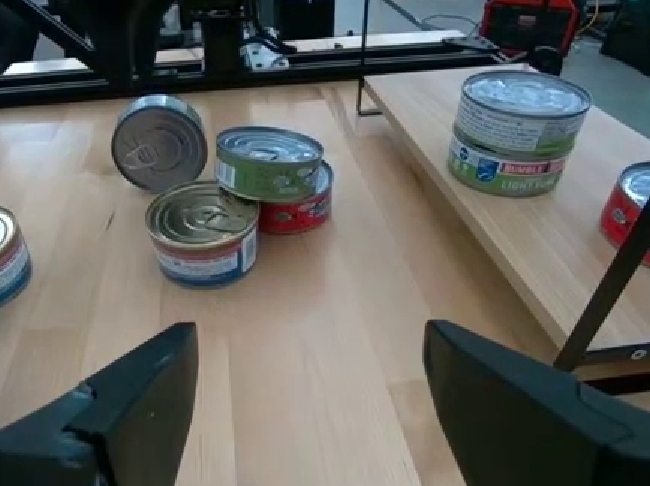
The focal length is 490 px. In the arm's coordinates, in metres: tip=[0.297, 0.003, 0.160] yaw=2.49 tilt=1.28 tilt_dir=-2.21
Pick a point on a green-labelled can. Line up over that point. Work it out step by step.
Green-labelled can: at (270, 156)
Where the gripper would land: below the image
Error right in the image ≈ -0.009 m
Error up in the image ≈ 0.261 m
Image right, in the arm's axes = (cos(yaw), sin(yaw)) = (cos(2.49), sin(2.49)) = (-0.795, 0.606)
Image up, in the arm's axes = (-sin(yaw), cos(yaw)) = (-0.606, -0.795)
Move = error right * image right + error up * image up = -0.009 * (-0.795, 0.606) + 0.261 * (-0.606, -0.795) = (-0.151, -0.213) m
Goal = tip + move = (0.297, 0.003) + (-0.151, -0.213) = (0.146, -0.210) m
Distance to move = sqrt((-0.151)^2 + (-0.213)^2) = 0.261 m
Lined up before the move (within 0.02 m)? 0.261 >= 0.02, so no
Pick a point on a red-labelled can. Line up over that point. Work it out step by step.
Red-labelled can: at (289, 217)
Where the gripper would land: below the image
Error right in the image ≈ 0.005 m
Error up in the image ≈ 0.260 m
Image right, in the arm's axes = (cos(yaw), sin(yaw)) = (cos(2.49), sin(2.49)) = (-0.795, 0.606)
Image up, in the arm's axes = (-sin(yaw), cos(yaw)) = (-0.606, -0.795)
Move = error right * image right + error up * image up = 0.005 * (-0.795, 0.606) + 0.260 * (-0.606, -0.795) = (-0.162, -0.204) m
Goal = tip + move = (0.297, 0.003) + (-0.162, -0.204) = (0.135, -0.201) m
Distance to move = sqrt((-0.162)^2 + (-0.204)^2) = 0.260 m
Lined up before the move (within 0.02 m)? 0.260 >= 0.02, so no
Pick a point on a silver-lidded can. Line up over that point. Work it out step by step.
Silver-lidded can: at (161, 148)
Where the gripper would land: below the image
Error right in the image ≈ -0.108 m
Error up in the image ≈ 0.336 m
Image right, in the arm's axes = (cos(yaw), sin(yaw)) = (cos(2.49), sin(2.49)) = (-0.795, 0.606)
Image up, in the arm's axes = (-sin(yaw), cos(yaw)) = (-0.606, -0.795)
Move = error right * image right + error up * image up = -0.108 * (-0.795, 0.606) + 0.336 * (-0.606, -0.795) = (-0.118, -0.333) m
Goal = tip + move = (0.297, 0.003) + (-0.118, -0.333) = (0.179, -0.330) m
Distance to move = sqrt((-0.118)^2 + (-0.333)^2) = 0.353 m
Lined up before the move (within 0.02 m)? 0.353 >= 0.02, so no
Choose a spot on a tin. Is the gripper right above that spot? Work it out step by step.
Tin: at (199, 220)
Where the gripper would land: below the image
Error right in the image ≈ -0.062 m
Error up in the image ≈ 0.228 m
Image right, in the arm's axes = (cos(yaw), sin(yaw)) = (cos(2.49), sin(2.49)) = (-0.795, 0.606)
Image up, in the arm's axes = (-sin(yaw), cos(yaw)) = (-0.606, -0.795)
Move = error right * image right + error up * image up = -0.062 * (-0.795, 0.606) + 0.228 * (-0.606, -0.795) = (-0.089, -0.219) m
Goal = tip + move = (0.297, 0.003) + (-0.089, -0.219) = (0.208, -0.216) m
Distance to move = sqrt((-0.089)^2 + (-0.219)^2) = 0.236 m
Lined up (within 0.02 m)? 0.236 >= 0.02, so no
